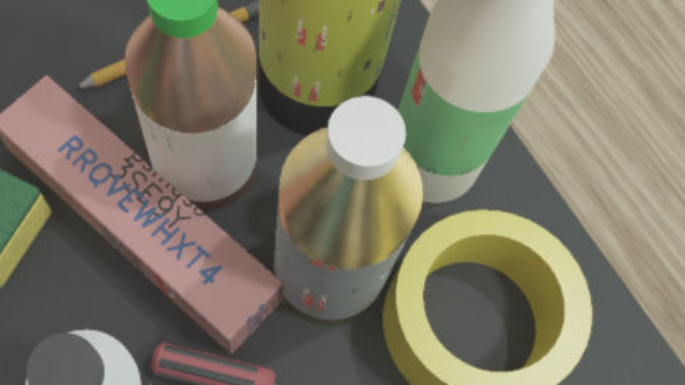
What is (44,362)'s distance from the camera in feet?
1.069

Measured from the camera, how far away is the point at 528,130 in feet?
4.052

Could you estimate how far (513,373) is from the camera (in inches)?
16.60

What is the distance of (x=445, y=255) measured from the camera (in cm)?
46.8

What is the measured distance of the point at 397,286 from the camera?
0.434m

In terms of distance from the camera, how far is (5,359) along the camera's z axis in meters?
0.443

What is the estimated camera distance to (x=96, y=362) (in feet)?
1.076

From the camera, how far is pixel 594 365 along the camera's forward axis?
1.567ft

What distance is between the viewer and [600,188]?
120.9cm
